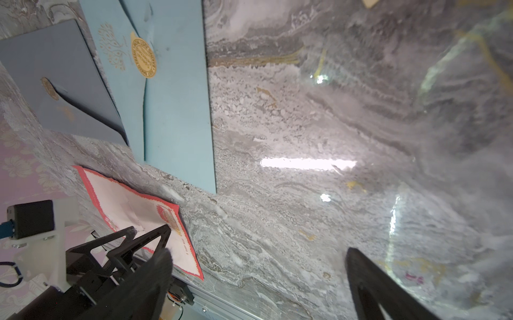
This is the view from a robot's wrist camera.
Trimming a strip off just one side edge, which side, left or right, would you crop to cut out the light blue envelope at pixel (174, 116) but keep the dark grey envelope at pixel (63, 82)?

Right

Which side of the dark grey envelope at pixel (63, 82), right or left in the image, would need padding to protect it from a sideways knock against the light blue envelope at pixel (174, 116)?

Right

